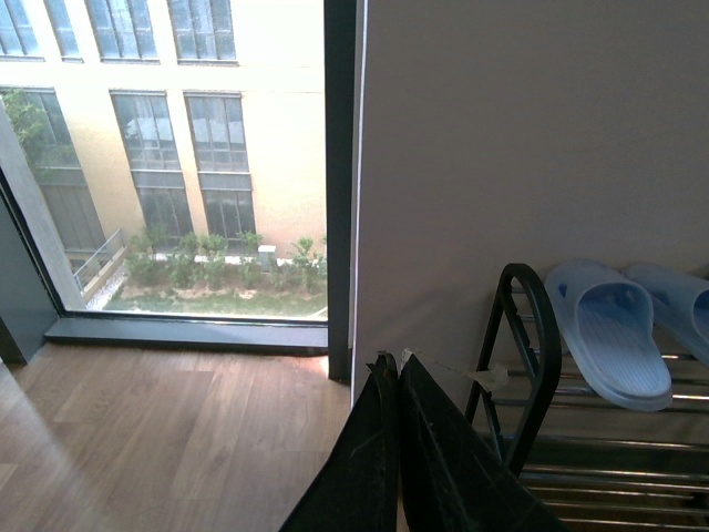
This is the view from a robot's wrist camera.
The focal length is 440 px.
Depth to the surface at (44,231), please. Reply in plain English.
=> The depth is 103 cm.
What's farther from the viewpoint: the surface at (326,365) or the surface at (380,420)? Reply in plain English.
=> It's the surface at (326,365).
From the camera's viewpoint, is the surface at (55,258) closer in than the surface at (499,37)? True or false?
=> false
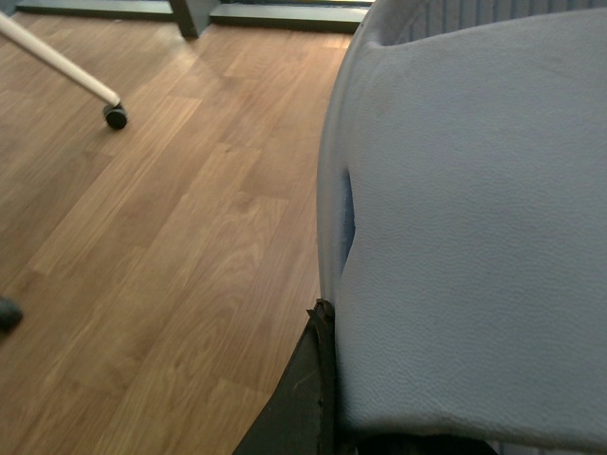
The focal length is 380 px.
Depth to the surface at (448,133), please. Reply in plain English.
=> The depth is 8 cm.
What's farther from the viewpoint: the surface at (82,409) or the surface at (487,276)? Reply in plain English.
=> It's the surface at (82,409).
From the camera's viewpoint, is the surface at (291,88) closer in than the surface at (352,93)? True or false?
=> false
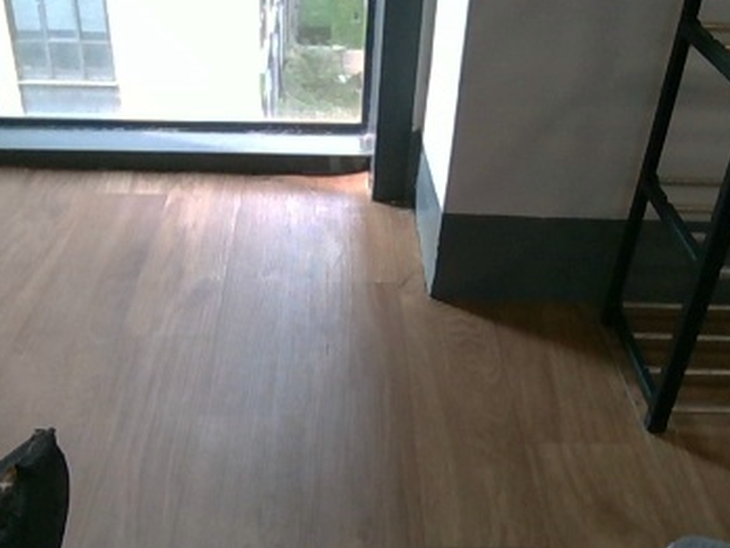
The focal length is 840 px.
Depth to the surface at (639,500), please. Reply in plain English.
=> The depth is 74 cm.
What's farther from the viewpoint: the surface at (408,237) or the surface at (728,450)? Reply in plain English.
=> It's the surface at (408,237).
From the camera's viewpoint, is the surface at (348,128) closer in than the surface at (398,47)? True or false?
=> false
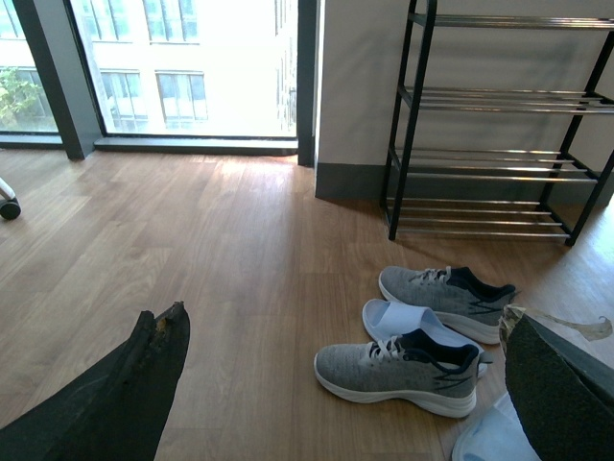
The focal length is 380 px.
Depth to the surface at (164,261), please. Reply in plain English.
=> The depth is 92 cm.
What's farther from the viewpoint: the surface at (600,231) or the surface at (208,434)? Reply in plain English.
=> It's the surface at (600,231).
From the camera's viewpoint, is the surface at (539,407) closer in than the surface at (47,359)? True or false?
=> true
